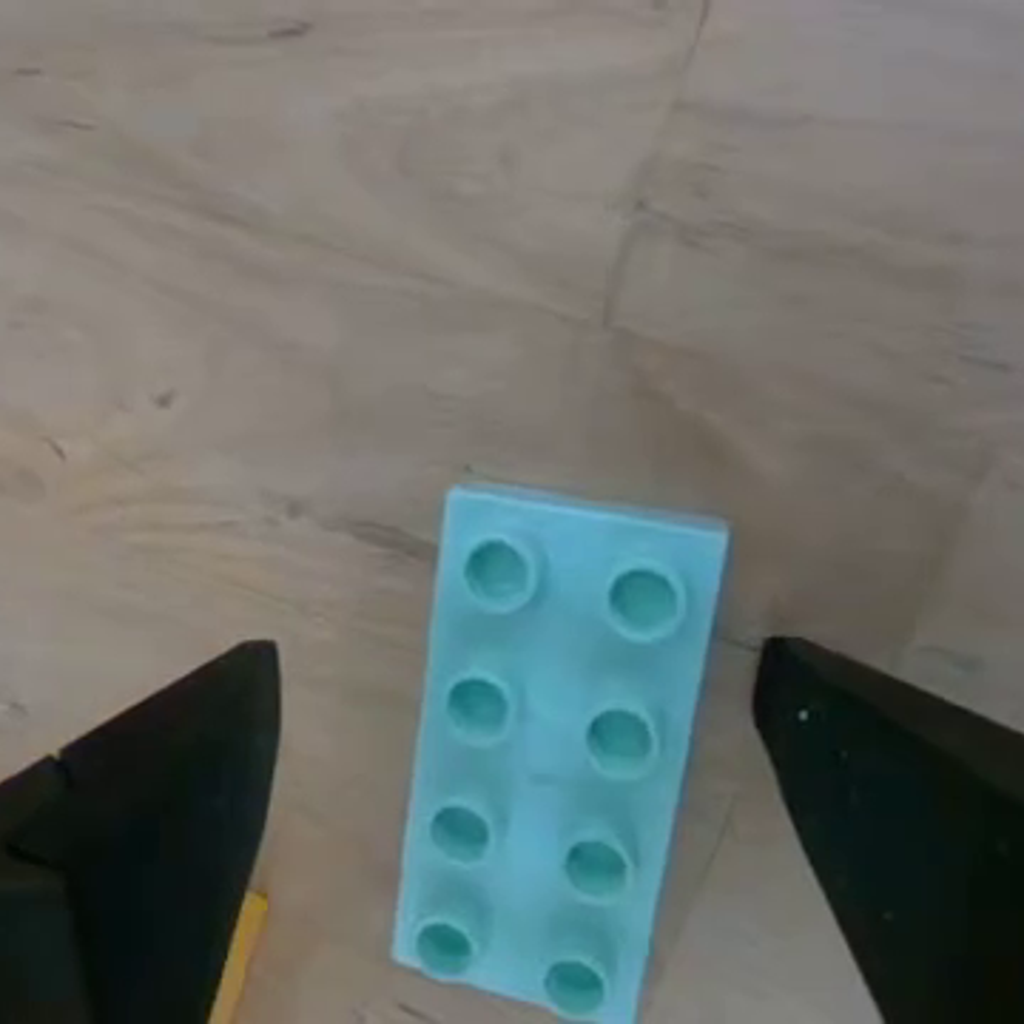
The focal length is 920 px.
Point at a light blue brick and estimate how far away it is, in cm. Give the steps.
Position in the image: (576, 593)
Endpoints: (418, 733), (679, 774)
Apparent size = √((679 − 418)² + (774 − 733)²) = 264 px
Physical size ≈ 2.9 cm
Depth = focal length × physical size / apparent size = 920 × 2.9 / 264 = 10.1 cm
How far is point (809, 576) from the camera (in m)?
0.096
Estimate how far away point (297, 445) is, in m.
0.108
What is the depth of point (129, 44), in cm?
10.4
